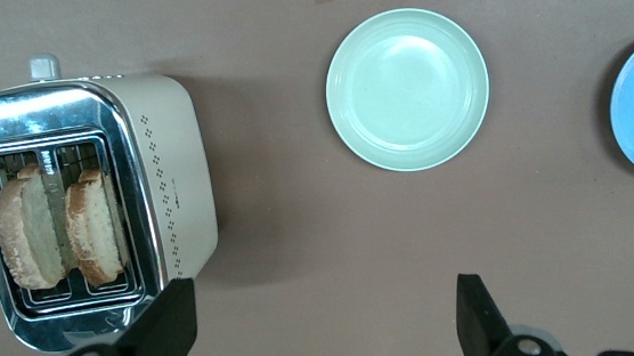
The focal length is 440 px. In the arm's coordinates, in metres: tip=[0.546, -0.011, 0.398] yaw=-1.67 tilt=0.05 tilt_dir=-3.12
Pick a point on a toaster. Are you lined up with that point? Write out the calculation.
Toaster: at (129, 126)
Going straight down, the gripper lands at: (347, 124)
Error right in the image: about -0.190 m
Error up in the image: about 0.028 m
Image right, in the arm's axes = (cos(yaw), sin(yaw)) = (cos(-1.67), sin(-1.67)) = (-0.099, -0.995)
Image up, in the arm's axes = (-sin(yaw), cos(yaw)) = (0.995, -0.099)
Move = error right * image right + error up * image up = -0.190 * (-0.099, -0.995) + 0.028 * (0.995, -0.099) = (0.047, 0.186) m
Target = tip + move = (0.546, -0.011) + (0.047, 0.186) = (0.593, 0.175) m
Distance to move = sqrt(0.047^2 + 0.186^2) = 0.192 m
Lined up (within 0.02 m)? 0.192 >= 0.02, so no
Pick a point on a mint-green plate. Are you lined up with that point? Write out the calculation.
Mint-green plate: at (407, 73)
Going straight down, the gripper lands at: (347, 124)
Error right in the image: about 0.077 m
Error up in the image: about 0.062 m
Image right, in the arm's axes = (cos(yaw), sin(yaw)) = (cos(-1.67), sin(-1.67)) = (-0.099, -0.995)
Image up, in the arm's axes = (-sin(yaw), cos(yaw)) = (0.995, -0.099)
Move = error right * image right + error up * image up = 0.077 * (-0.099, -0.995) + 0.062 * (0.995, -0.099) = (0.054, -0.083) m
Target = tip + move = (0.546, -0.011) + (0.054, -0.083) = (0.600, -0.094) m
Distance to move = sqrt(0.054^2 + (-0.083)^2) = 0.099 m
Lined up (within 0.02 m)? 0.099 >= 0.02, so no
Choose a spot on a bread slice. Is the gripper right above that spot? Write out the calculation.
Bread slice: at (25, 227)
Going straight down, the gripper lands at: (347, 124)
Error right in the image: about -0.256 m
Error up in the image: about -0.045 m
Image right, in the arm's axes = (cos(yaw), sin(yaw)) = (cos(-1.67), sin(-1.67)) = (-0.099, -0.995)
Image up, in the arm's axes = (-sin(yaw), cos(yaw)) = (0.995, -0.099)
Move = error right * image right + error up * image up = -0.256 * (-0.099, -0.995) + (-0.045) * (0.995, -0.099) = (-0.019, 0.259) m
Target = tip + move = (0.546, -0.011) + (-0.019, 0.259) = (0.527, 0.248) m
Distance to move = sqrt((-0.019)^2 + 0.259^2) = 0.260 m
Lined up (within 0.02 m)? 0.260 >= 0.02, so no
